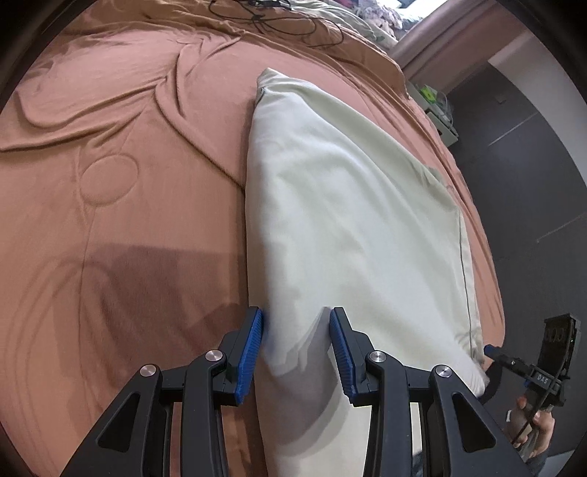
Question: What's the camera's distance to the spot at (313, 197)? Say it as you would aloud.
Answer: one hundred forty-two millimetres

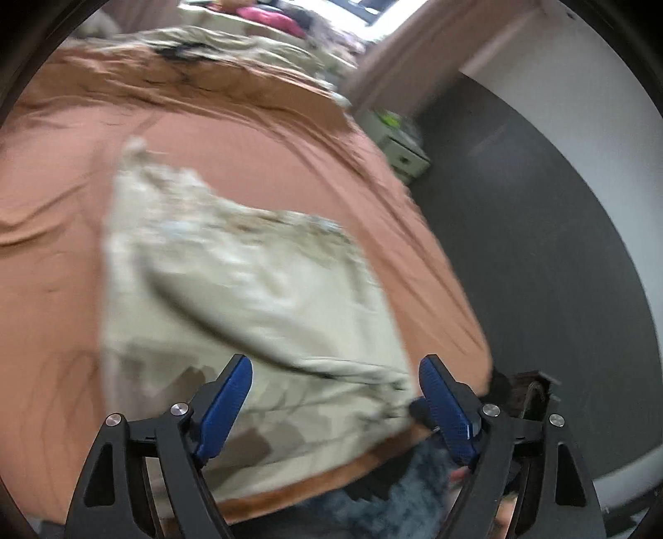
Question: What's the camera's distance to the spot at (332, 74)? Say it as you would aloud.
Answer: one thousand two hundred twenty-five millimetres

